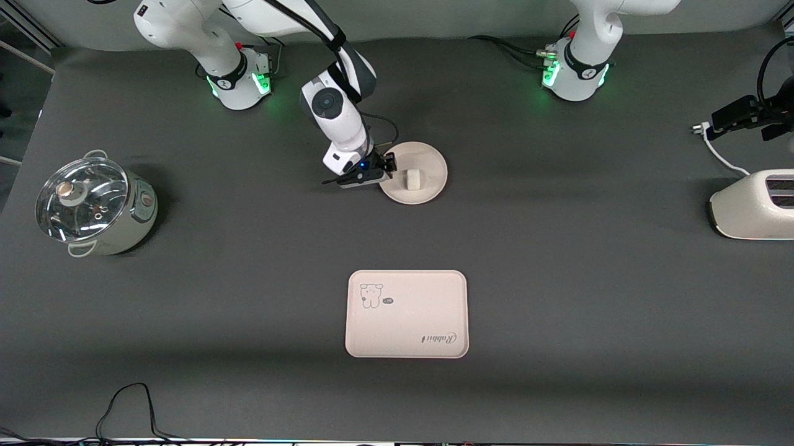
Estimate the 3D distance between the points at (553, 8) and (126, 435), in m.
1.648
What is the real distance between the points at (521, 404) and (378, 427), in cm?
33.8
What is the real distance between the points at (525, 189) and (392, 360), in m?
0.587
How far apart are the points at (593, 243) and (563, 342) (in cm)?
27.7
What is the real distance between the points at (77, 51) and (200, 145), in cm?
61.3
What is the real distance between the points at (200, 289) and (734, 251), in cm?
139.2
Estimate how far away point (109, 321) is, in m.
1.053
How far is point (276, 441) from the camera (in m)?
0.942
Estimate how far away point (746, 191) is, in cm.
96.7
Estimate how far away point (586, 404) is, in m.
0.936
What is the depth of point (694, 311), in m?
0.995
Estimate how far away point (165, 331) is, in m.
1.041
